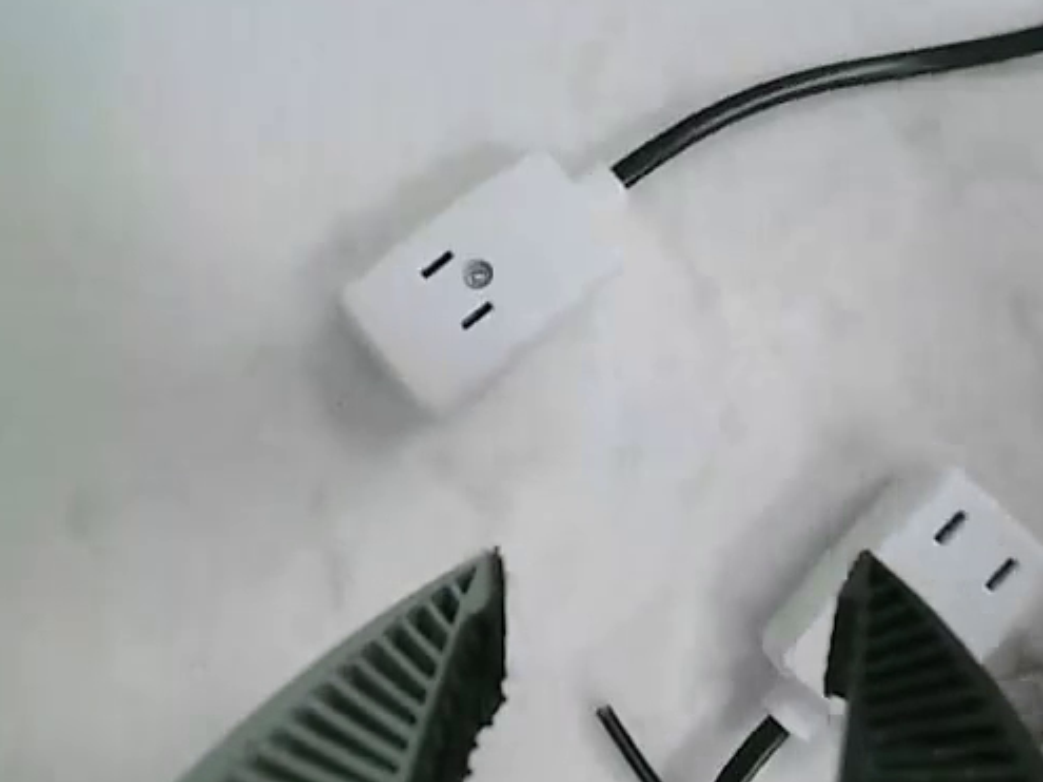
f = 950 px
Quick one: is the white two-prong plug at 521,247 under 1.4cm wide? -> no
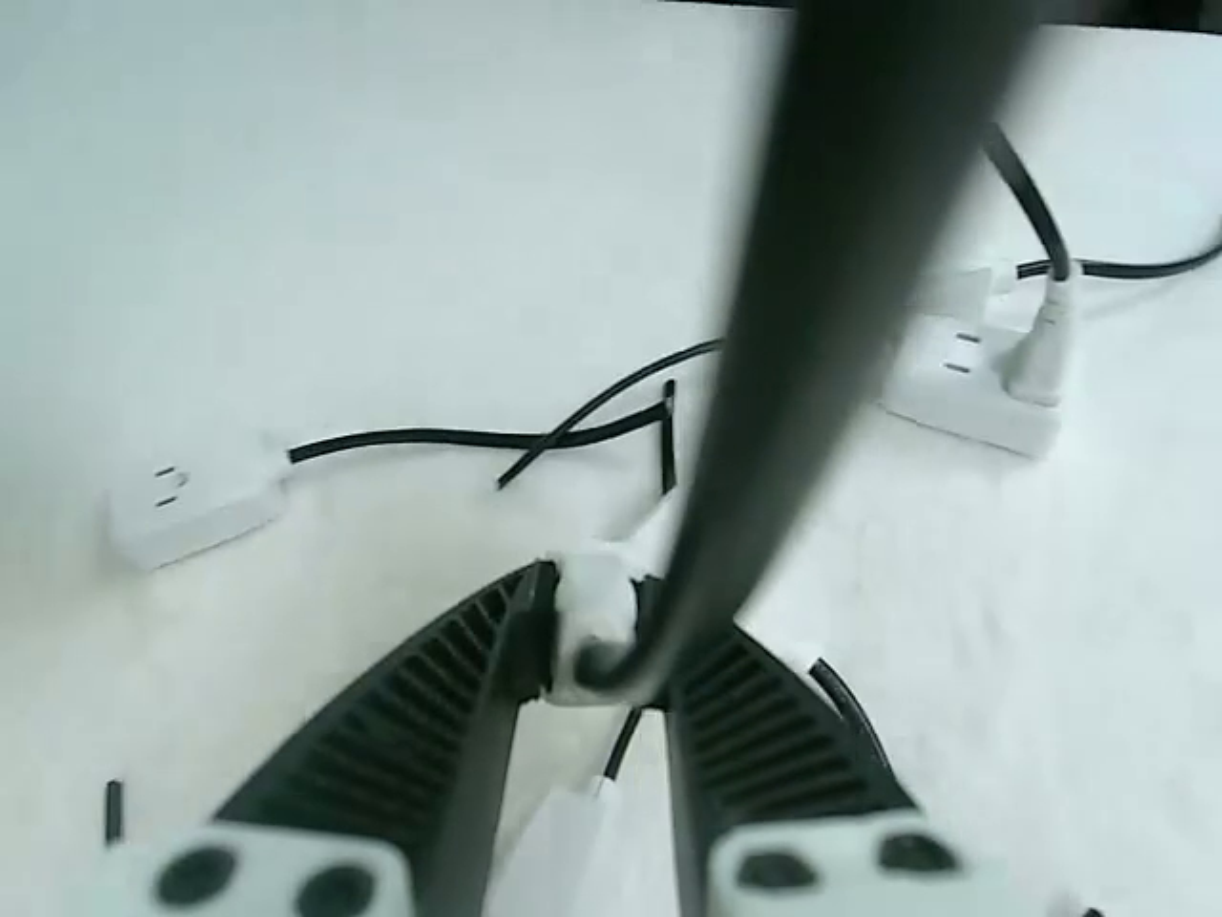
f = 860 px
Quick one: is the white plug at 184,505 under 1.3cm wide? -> no
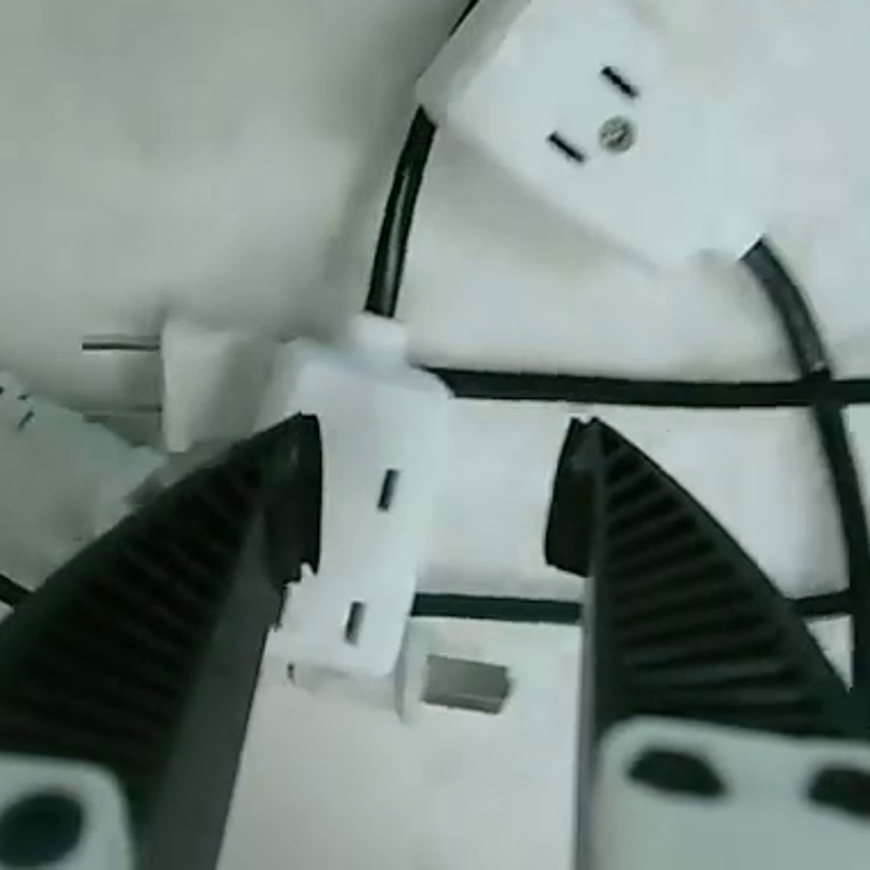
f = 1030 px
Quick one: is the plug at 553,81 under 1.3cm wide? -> no
